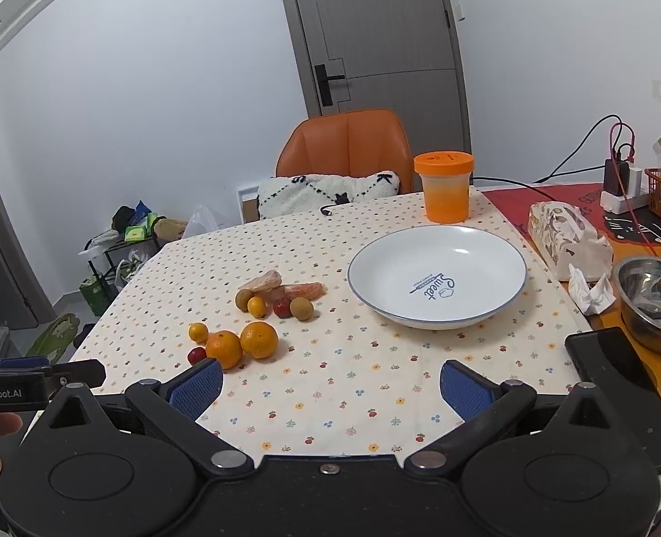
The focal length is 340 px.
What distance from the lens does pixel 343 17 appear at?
56.77 inches

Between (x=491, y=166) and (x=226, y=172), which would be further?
(x=226, y=172)

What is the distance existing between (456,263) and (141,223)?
1987 millimetres

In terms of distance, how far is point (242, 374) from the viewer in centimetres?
33.5

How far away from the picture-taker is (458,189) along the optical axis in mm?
517

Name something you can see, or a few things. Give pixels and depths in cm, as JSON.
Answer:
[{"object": "tissue pack", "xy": [566, 241], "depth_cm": 33.4}, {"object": "orange-lidded cup", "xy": [446, 188], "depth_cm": 51.7}, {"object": "plate", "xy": [411, 321], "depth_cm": 30.4}, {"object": "oranges", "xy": [259, 339], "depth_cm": 33.9}]

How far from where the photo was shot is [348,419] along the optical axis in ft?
0.874

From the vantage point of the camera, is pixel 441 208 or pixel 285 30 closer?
pixel 441 208

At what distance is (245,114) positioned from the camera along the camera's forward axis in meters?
1.714

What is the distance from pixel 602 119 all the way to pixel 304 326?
990 millimetres

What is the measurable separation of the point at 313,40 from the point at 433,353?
1771 mm

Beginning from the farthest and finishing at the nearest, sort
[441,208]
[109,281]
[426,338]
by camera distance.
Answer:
[109,281] → [441,208] → [426,338]

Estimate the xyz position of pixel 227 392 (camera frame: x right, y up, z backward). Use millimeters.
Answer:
(-104, -125, -317)

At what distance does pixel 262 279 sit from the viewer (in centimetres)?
42.5

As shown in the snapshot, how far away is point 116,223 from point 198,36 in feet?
4.056

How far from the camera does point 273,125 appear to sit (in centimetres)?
175.1

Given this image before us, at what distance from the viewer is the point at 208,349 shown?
342 millimetres

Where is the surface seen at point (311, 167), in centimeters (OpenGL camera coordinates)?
(-6.5, 34.7, -114.0)
